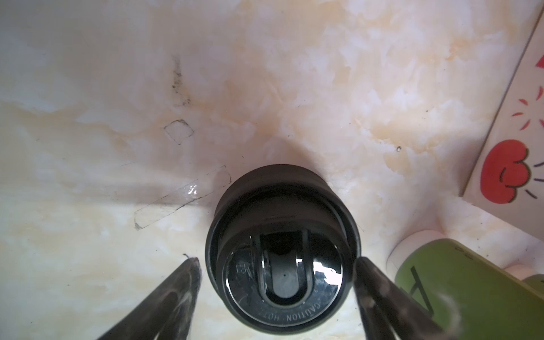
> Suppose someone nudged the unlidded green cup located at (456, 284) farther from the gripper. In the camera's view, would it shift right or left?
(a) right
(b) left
(a) right
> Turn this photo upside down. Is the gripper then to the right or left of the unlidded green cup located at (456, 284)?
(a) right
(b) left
(a) right
